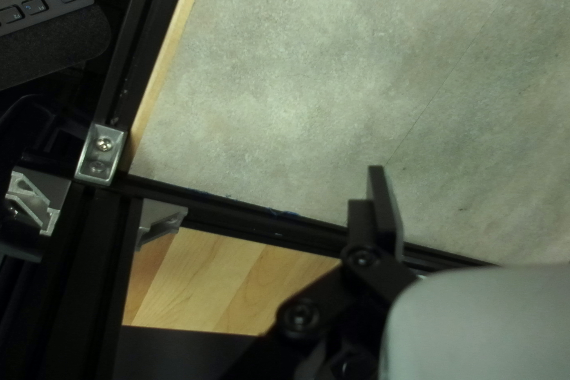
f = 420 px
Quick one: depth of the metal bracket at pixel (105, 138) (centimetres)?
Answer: 24.8
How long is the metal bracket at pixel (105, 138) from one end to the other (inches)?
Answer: 1.3
